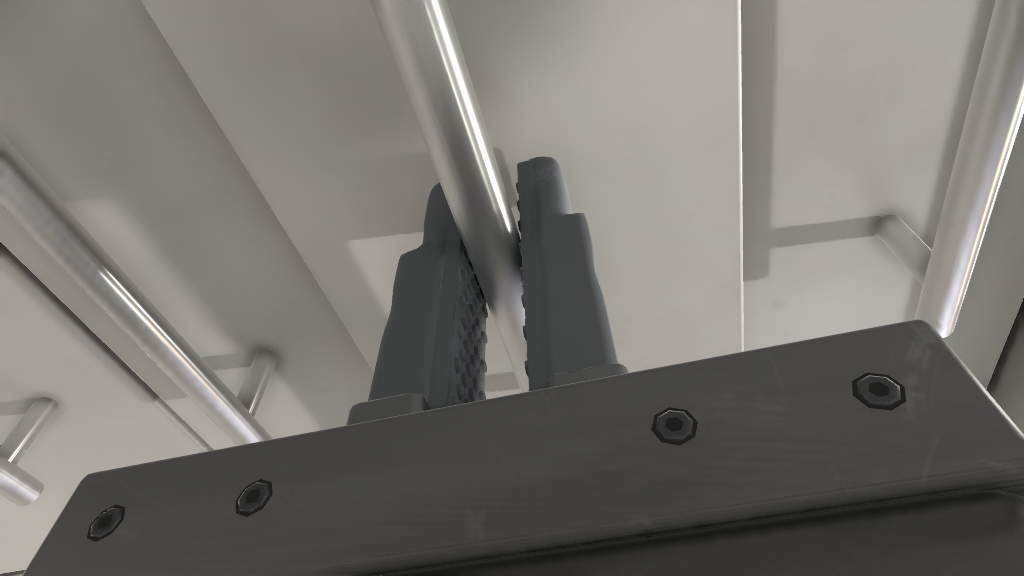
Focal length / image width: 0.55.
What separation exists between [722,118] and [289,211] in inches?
4.73

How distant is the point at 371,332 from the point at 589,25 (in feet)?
0.384

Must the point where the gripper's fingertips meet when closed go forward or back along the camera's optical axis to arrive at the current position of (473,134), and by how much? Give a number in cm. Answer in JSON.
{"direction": "back", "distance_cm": 4.9}

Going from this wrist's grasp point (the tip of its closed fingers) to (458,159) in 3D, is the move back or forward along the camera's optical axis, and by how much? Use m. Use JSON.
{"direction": "back", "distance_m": 0.047}

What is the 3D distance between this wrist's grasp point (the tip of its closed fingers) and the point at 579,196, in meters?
0.024

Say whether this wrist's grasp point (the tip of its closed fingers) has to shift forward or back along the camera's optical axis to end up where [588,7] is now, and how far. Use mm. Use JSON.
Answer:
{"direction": "back", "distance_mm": 23}

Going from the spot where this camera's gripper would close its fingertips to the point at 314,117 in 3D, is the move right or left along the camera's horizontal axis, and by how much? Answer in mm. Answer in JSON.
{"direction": "left", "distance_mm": 47}

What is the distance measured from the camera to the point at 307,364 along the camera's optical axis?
10.53 inches

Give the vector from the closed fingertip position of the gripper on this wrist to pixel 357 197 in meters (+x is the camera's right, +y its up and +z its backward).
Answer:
(-0.040, 0.002, -0.008)

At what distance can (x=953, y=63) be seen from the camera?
0.185 meters

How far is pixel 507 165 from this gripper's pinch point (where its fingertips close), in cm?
1.0

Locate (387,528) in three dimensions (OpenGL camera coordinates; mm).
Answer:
(-13, -26, -62)

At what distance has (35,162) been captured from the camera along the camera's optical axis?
200mm

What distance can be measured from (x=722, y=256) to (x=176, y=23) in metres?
0.156

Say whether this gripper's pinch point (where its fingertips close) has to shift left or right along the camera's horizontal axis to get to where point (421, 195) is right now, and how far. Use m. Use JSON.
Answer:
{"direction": "left", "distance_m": 0.023}

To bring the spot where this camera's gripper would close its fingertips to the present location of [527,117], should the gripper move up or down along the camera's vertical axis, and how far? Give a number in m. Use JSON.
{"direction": "up", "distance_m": 0.020}

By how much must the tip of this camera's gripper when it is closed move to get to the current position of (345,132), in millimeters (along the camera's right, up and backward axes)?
(-40, 17, 5)

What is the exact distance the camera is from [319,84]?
140 mm

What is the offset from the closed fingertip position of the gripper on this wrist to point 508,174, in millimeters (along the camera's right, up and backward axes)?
(2, 8, -4)

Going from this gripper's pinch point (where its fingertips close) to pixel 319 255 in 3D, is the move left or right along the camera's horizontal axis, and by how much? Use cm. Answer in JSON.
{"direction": "left", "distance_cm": 5.5}
